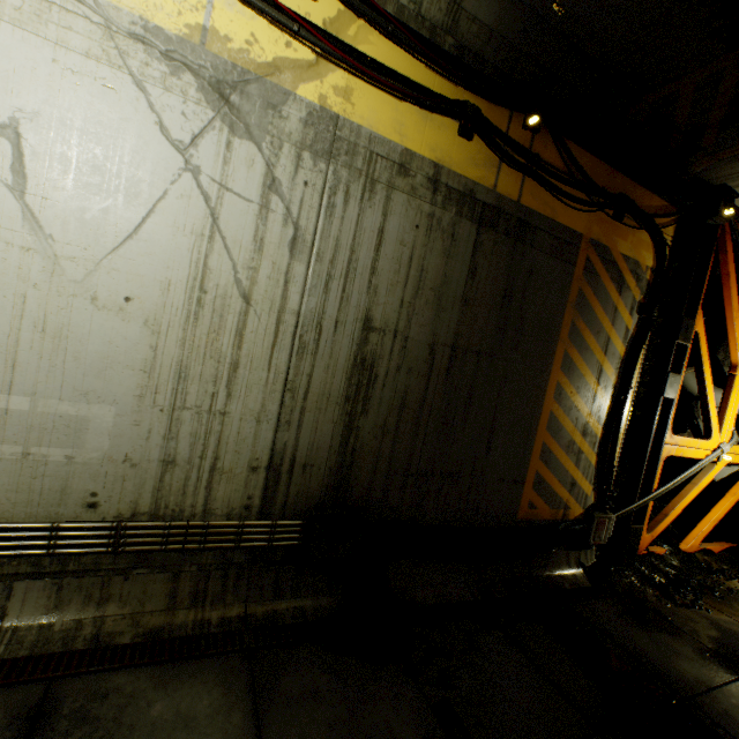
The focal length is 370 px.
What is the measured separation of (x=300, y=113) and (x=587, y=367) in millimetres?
5363

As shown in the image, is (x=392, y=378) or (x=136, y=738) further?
(x=392, y=378)

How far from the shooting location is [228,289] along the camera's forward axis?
3650 millimetres

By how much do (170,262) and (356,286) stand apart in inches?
73.1

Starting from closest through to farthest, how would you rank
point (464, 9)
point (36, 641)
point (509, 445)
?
1. point (36, 641)
2. point (464, 9)
3. point (509, 445)

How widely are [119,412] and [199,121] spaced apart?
2768 mm

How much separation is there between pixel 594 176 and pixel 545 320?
2245 mm

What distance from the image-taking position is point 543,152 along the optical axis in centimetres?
500

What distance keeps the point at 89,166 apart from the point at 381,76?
297 cm

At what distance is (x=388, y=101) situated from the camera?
405cm

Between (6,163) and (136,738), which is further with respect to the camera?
(6,163)

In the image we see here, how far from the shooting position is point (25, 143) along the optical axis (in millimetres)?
2926

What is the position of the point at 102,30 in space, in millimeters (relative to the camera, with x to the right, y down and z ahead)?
(-2184, -2769, 3020)

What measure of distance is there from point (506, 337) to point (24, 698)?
19.1ft

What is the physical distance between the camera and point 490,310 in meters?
4.99

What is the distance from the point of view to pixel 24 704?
8.82 ft

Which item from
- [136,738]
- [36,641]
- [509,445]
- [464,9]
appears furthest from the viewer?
[509,445]

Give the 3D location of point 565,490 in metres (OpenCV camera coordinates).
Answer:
(3.23, 1.99, 6.09)

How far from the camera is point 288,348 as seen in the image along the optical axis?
13.0 feet

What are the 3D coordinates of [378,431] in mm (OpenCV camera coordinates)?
(106, 759, 4539)

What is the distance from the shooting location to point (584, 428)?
609 cm

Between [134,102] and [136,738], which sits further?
[134,102]

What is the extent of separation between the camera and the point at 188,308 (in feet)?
11.6
